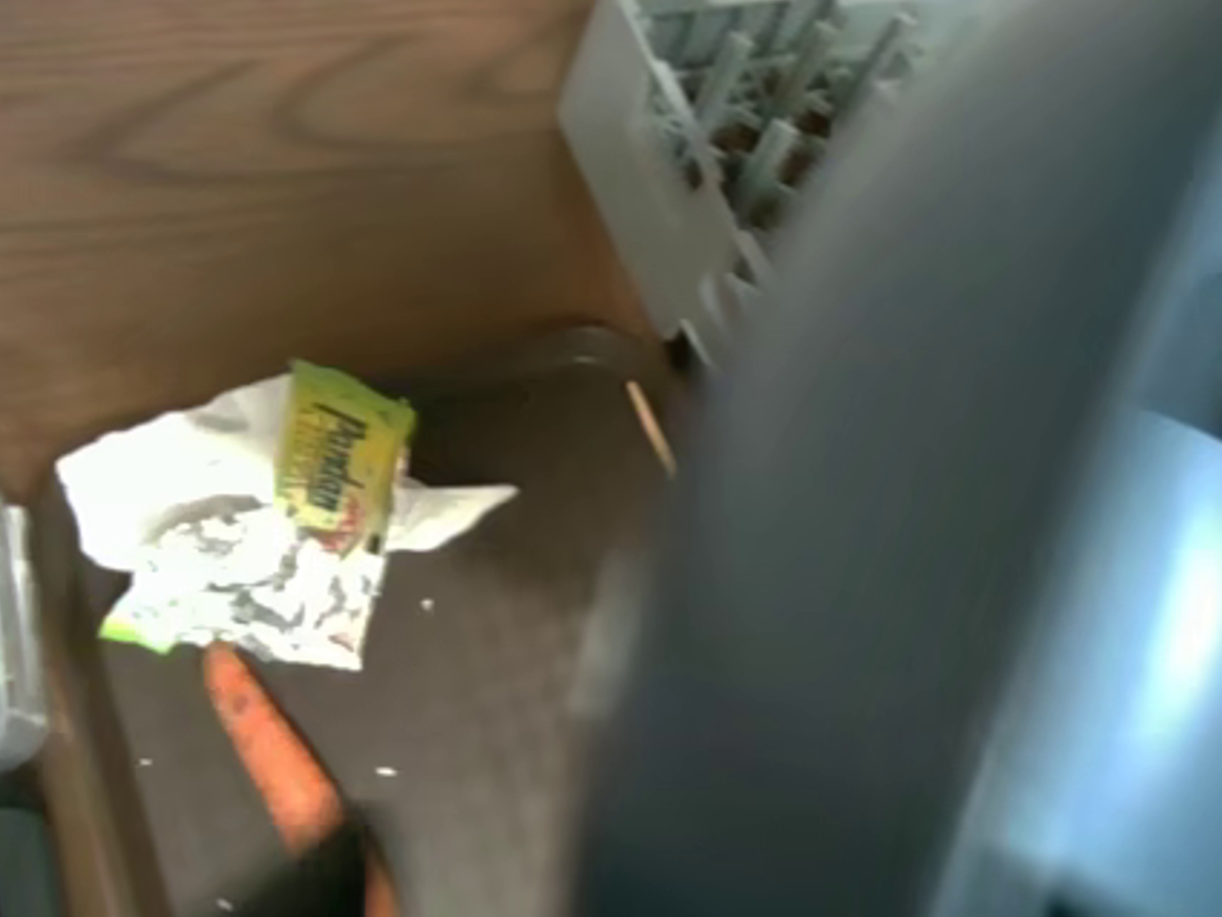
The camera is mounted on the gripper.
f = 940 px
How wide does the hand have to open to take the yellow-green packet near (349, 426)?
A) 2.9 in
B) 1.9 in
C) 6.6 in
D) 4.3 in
B
